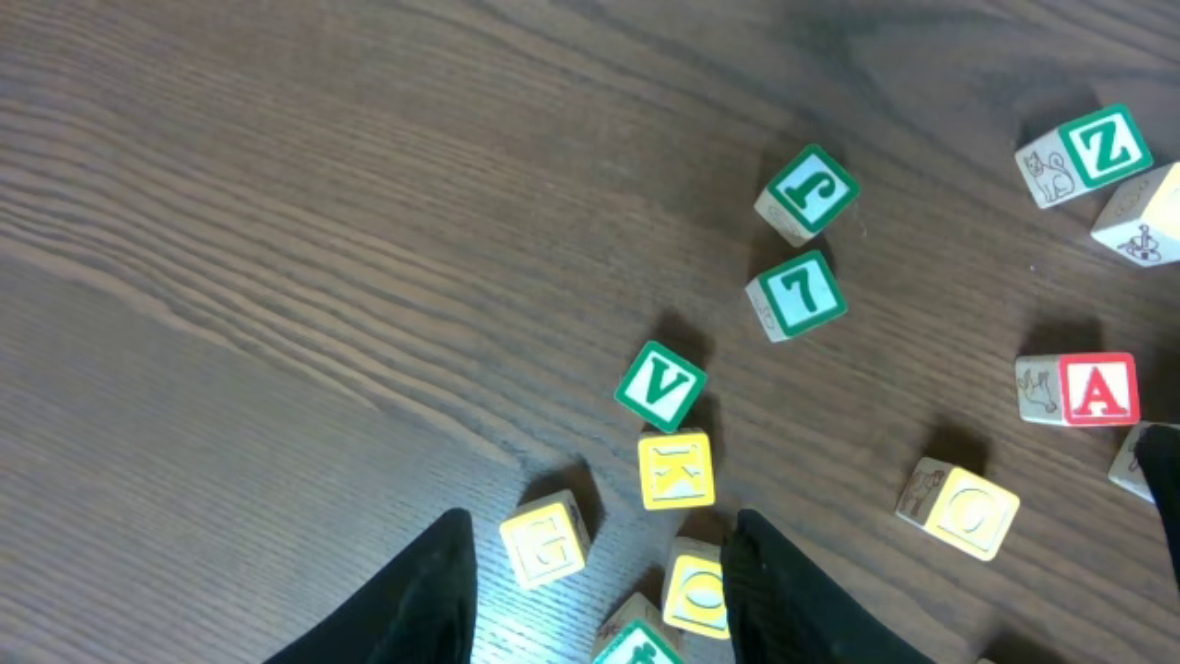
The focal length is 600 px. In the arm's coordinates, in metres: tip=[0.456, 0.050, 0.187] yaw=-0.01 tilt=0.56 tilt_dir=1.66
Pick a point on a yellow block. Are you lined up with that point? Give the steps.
Yellow block: pixel (673, 454)
Going straight down, the gripper lands at: (616, 444)
Offset right in the image ≈ 0.025 m
Offset up in the image ≈ -0.002 m
Image right, in the arm's axes = (cos(yaw), sin(yaw)) = (cos(-0.01), sin(-0.01)) = (1.000, -0.010)
Image up, in the arm's axes = (-sin(yaw), cos(yaw)) = (0.010, 1.000)
Move = offset right * image right + offset up * image up = 0.025 * (1.000, -0.010) + (-0.002) * (0.010, 1.000) = (0.025, -0.002) m
Target = tip + move = (0.456, 0.050) + (0.025, -0.002) = (0.481, 0.048) m
Distance to move = sqrt(0.025^2 + (-0.002)^2) = 0.025 m
Lined up (within 0.02 m)? 0.025 >= 0.02, so no
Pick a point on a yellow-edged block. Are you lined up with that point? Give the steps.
Yellow-edged block: pixel (542, 532)
Going straight down, the gripper lands at: (616, 444)
Offset right in the image ≈ -0.031 m
Offset up in the image ≈ -0.035 m
Image right, in the arm's axes = (cos(yaw), sin(yaw)) = (cos(-0.01), sin(-0.01)) = (1.000, -0.010)
Image up, in the arm's axes = (-sin(yaw), cos(yaw)) = (0.010, 1.000)
Move = offset right * image right + offset up * image up = -0.031 * (1.000, -0.010) + (-0.035) * (0.010, 1.000) = (-0.031, -0.035) m
Target = tip + move = (0.456, 0.050) + (-0.031, -0.035) = (0.425, 0.015) m
Distance to move = sqrt((-0.031)^2 + (-0.035)^2) = 0.047 m
Lined up (within 0.02 m)? 0.047 >= 0.02, so no
